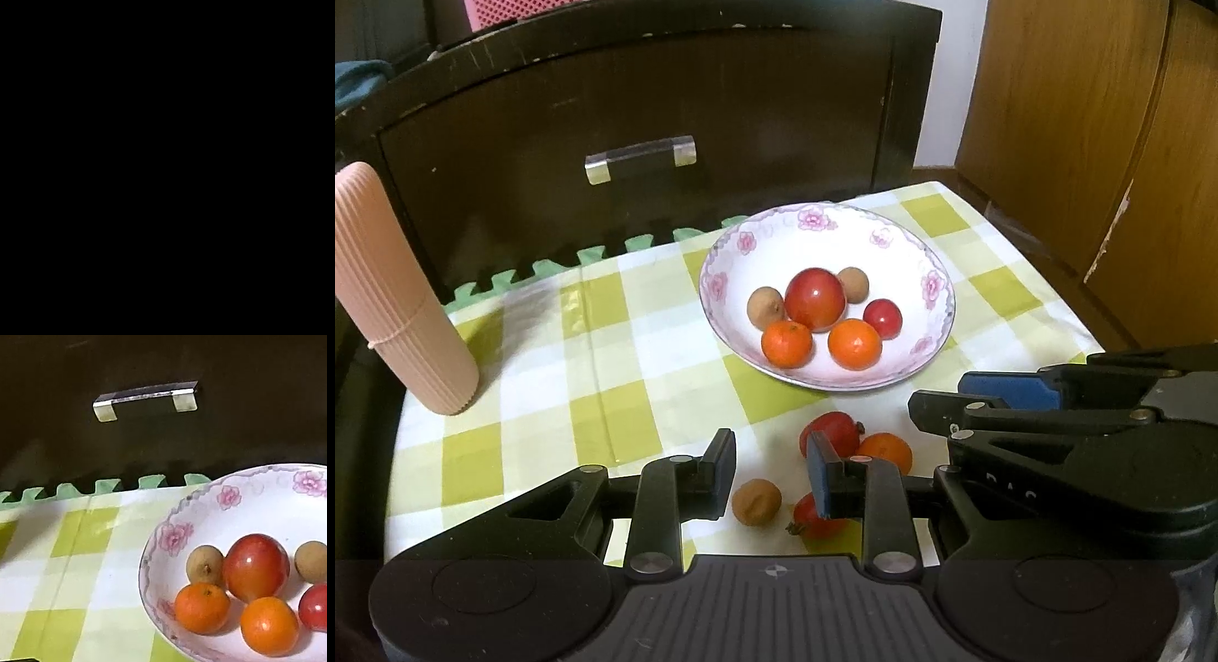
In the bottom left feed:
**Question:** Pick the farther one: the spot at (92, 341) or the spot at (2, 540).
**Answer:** The spot at (2, 540).

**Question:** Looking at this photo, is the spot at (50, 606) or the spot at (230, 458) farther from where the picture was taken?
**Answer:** The spot at (230, 458).

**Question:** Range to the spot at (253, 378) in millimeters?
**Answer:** 347mm.

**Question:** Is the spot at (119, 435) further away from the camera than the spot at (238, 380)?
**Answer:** Yes.

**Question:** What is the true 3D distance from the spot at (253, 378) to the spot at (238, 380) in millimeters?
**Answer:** 13mm.

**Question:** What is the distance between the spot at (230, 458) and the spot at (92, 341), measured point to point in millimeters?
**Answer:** 164mm.

